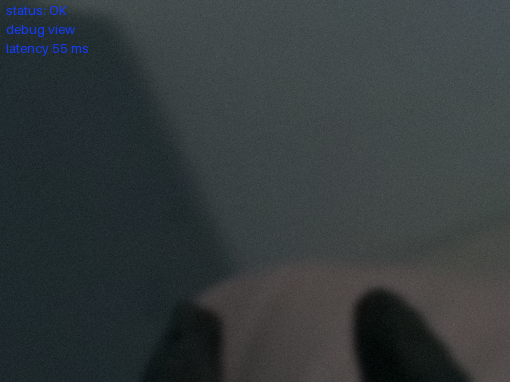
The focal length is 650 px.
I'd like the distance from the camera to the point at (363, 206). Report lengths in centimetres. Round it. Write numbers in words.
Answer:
Eighty-five centimetres
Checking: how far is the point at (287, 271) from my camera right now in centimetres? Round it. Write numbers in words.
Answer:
Fifty centimetres
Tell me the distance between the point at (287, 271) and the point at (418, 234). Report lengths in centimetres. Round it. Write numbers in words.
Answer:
Forty-one centimetres
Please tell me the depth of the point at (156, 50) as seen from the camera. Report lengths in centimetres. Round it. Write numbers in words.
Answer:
Eighty-one centimetres
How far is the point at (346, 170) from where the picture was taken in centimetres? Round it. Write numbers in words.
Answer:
Eighty-four centimetres
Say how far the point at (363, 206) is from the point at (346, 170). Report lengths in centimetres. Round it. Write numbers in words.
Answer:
Five centimetres
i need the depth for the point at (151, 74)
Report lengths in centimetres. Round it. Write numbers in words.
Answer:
Eighty-one centimetres
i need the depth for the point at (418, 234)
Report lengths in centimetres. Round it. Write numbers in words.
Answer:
Eighty-six centimetres
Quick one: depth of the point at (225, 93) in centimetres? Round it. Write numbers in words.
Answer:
Eighty-two centimetres
